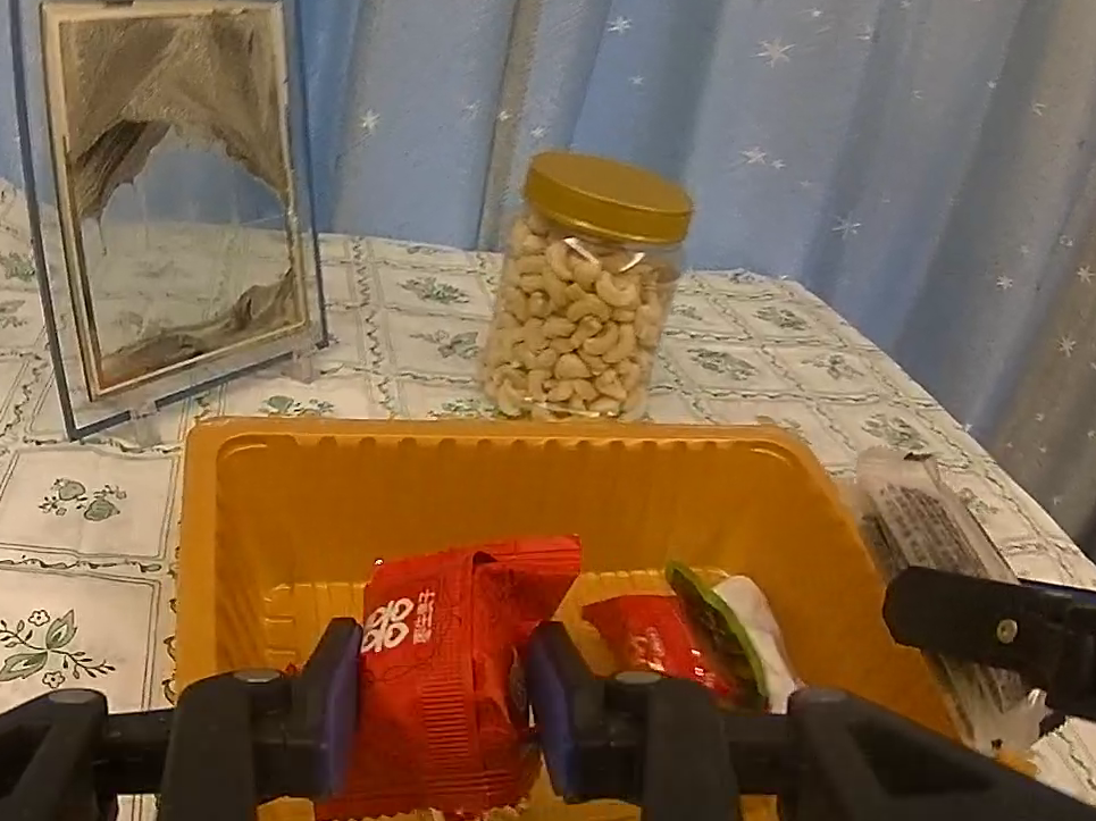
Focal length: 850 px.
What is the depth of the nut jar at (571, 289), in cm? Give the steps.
Physical span ≈ 9.3 cm
Edges: (500, 275), (667, 309)
Apparent span = √((667 − 500)² + (309 − 275)²) = 170 px
Depth = focal length × physical span ÷ apparent span = 850 × 9.3 ÷ 170 = 46.5 cm
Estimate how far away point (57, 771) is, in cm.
7.5
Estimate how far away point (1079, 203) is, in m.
0.870
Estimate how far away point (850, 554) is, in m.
0.326
